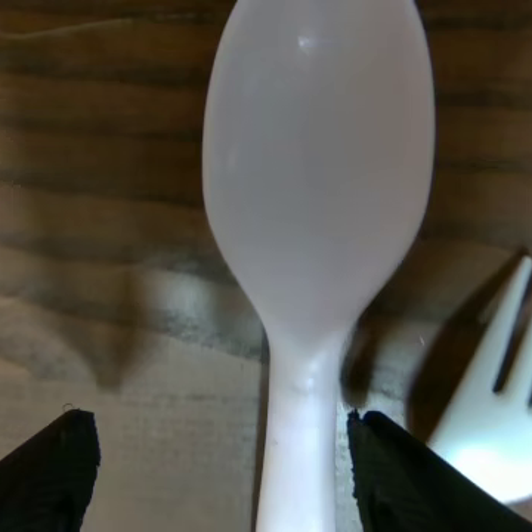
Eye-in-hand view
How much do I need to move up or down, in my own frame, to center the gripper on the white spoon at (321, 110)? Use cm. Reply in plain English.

In the end effector's frame, the white spoon at (321, 110)'s up/down displacement from the approach line is 6.3 centimeters up.

